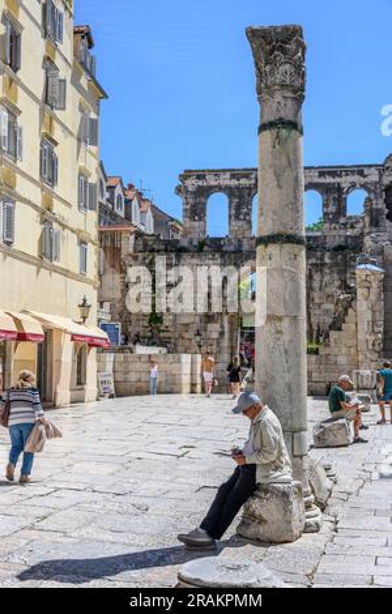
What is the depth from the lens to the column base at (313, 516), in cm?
709.8
